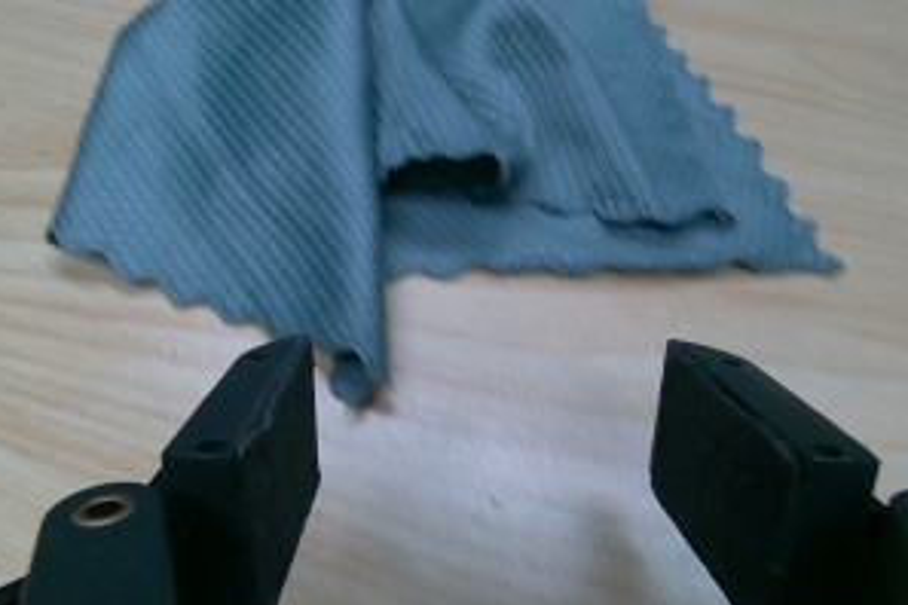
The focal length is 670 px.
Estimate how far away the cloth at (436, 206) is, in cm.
15.6
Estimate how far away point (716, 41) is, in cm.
19.1
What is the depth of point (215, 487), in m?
0.07
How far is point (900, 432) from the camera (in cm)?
12.5
